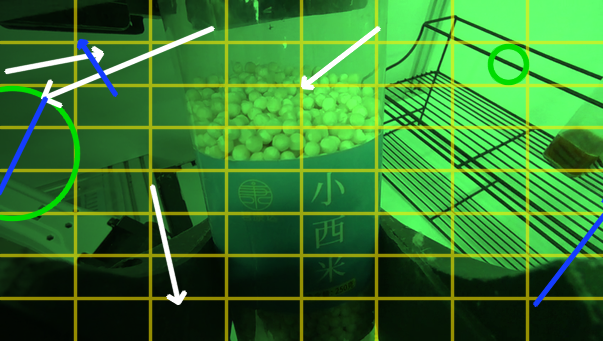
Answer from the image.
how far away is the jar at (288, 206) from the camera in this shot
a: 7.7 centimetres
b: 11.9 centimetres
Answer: a
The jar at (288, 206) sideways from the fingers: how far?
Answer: left 0.3 centimetres
